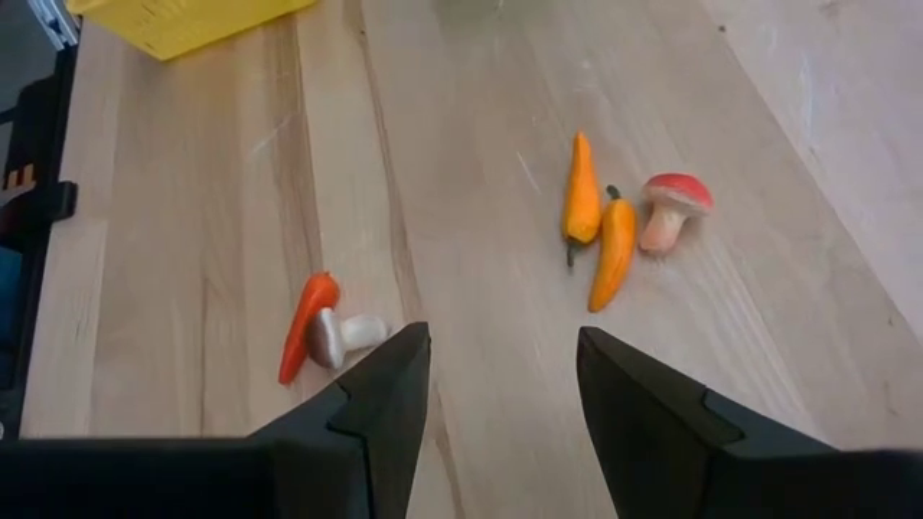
1. how far in front of the tool tip is the red-capped mushroom located at (671,209), along the approach
(Unit: metres) Reply in plain English.
Roughly 0.098 meters.
2. I need to line up with the red-capped mushroom located at (671,209). How far sideways? (Unit: metres) Reply in plain English.
0.077 meters right, more or less.
3. Need the vertical delta between the gripper's pointing axis and the red-capped mushroom located at (671,209) in tool coordinates. (Unit: metres) Reply in plain English.
0.007 meters up in the wrist view.
4. Is the pale mushroom located at (320,332) less than 0.079 meters from the gripper's fingertips? True or false?
false
